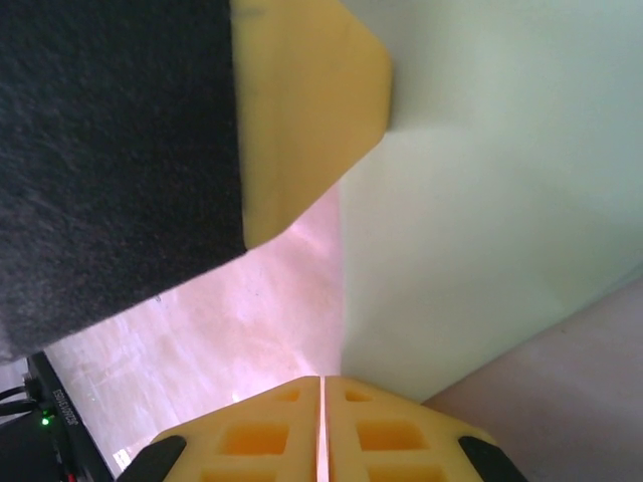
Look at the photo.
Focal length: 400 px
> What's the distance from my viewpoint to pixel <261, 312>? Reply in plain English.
11.4 centimetres from the camera.
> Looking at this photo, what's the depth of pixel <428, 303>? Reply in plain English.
Its depth is about 7.7 centimetres.
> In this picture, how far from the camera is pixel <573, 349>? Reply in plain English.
6.1 centimetres, roughly.
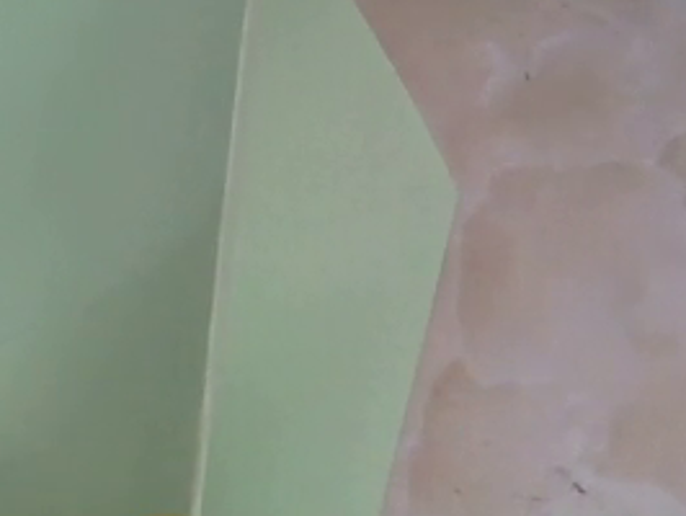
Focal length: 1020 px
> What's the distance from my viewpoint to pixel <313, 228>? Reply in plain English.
14.0 centimetres from the camera.
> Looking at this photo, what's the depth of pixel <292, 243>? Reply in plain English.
Its depth is about 13.8 centimetres.
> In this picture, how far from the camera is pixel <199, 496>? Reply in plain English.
11.9 centimetres, roughly.
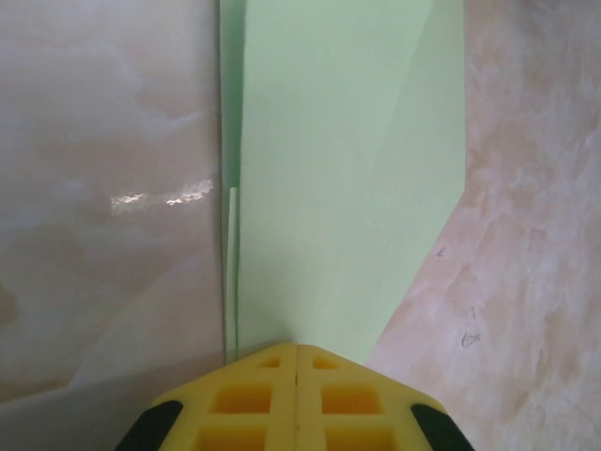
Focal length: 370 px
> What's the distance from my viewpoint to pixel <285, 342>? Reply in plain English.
9.2 centimetres from the camera.
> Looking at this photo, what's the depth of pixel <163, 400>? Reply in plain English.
Its depth is about 6.4 centimetres.
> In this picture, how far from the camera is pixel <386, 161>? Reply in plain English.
11.1 centimetres, roughly.
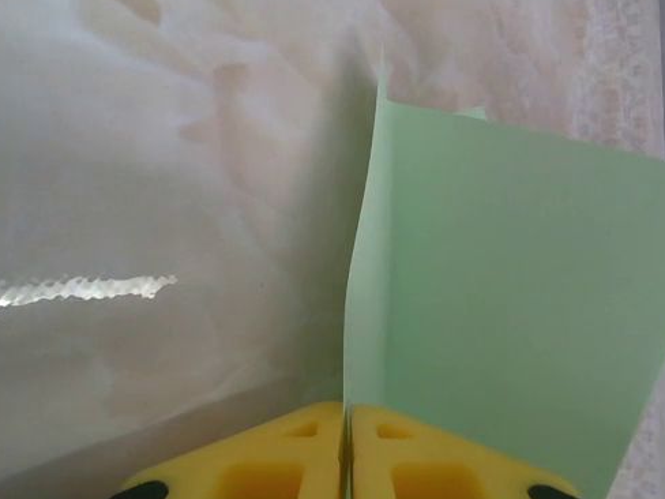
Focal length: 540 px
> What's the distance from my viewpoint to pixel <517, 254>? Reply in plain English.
12.0 centimetres from the camera.
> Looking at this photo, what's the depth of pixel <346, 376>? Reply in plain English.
Its depth is about 10.5 centimetres.
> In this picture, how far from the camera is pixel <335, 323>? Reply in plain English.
11.6 centimetres, roughly.
